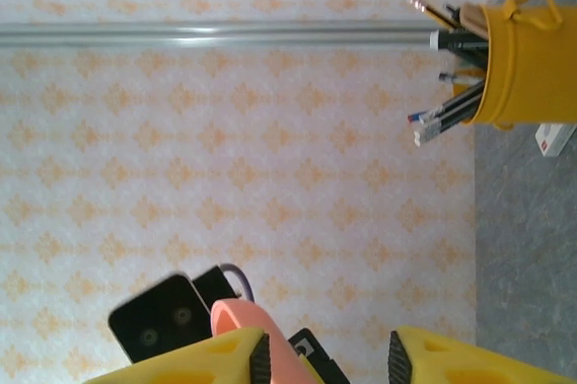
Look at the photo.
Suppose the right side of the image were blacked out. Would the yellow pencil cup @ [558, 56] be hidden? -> Yes.
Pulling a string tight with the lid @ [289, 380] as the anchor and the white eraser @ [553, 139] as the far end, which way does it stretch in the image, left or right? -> Right.
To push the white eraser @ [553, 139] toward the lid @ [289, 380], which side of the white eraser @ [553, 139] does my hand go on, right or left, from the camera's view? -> Right.
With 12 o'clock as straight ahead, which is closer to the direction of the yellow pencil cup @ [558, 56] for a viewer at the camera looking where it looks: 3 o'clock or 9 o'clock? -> 3 o'clock.
